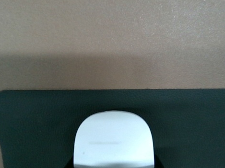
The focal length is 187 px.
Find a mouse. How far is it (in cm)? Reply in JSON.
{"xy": [114, 155], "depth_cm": 13.0}
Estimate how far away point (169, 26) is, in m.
0.14
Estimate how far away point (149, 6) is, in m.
0.13
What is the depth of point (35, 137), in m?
0.15
